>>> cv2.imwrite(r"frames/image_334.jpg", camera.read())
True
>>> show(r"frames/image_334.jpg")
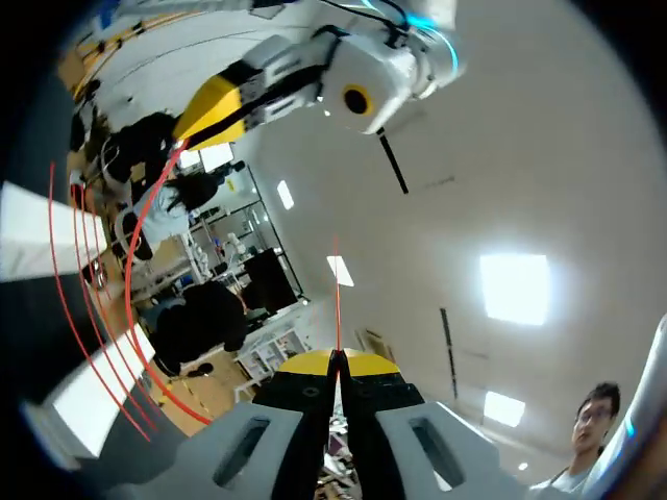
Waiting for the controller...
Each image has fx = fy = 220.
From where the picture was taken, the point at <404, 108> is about 5 feet away.
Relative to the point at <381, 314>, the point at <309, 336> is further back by 4 feet.
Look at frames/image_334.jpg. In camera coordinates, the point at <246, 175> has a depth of 18 feet.
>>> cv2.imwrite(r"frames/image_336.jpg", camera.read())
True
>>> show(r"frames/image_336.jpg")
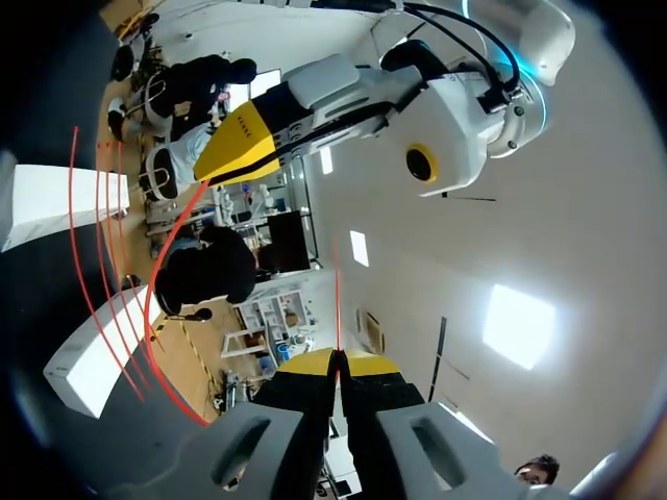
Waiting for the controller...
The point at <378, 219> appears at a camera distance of 10 feet.
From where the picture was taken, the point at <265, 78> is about 6 feet away.
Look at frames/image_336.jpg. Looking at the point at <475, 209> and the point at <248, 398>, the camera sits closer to the point at <475, 209>.
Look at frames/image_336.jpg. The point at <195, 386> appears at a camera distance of 5 feet.
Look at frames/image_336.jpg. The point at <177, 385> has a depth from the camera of 4 feet.
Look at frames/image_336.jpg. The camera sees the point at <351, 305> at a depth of 16 feet.
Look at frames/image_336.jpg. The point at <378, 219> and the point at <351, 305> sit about 9 feet from each other.
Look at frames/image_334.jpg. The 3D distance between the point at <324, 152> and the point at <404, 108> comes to 5 feet.
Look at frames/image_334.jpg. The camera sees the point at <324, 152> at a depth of 9 feet.
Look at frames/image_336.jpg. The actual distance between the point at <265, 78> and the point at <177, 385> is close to 10 feet.
